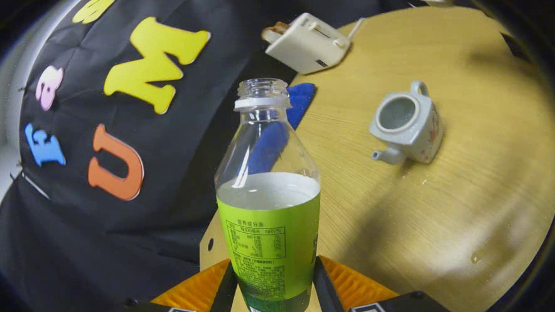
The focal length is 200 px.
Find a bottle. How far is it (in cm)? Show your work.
Location: (267, 176)
Endpoints: (216, 200), (319, 200)
Apparent size = 319 - 216 = 103 px
Physical size ≈ 5.1 cm
Distance = focal length × physical size / apparent size = 200 × 5.1 / 103 = 9.9 cm
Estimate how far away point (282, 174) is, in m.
0.093
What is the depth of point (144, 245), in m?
0.744
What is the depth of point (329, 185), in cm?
27.5
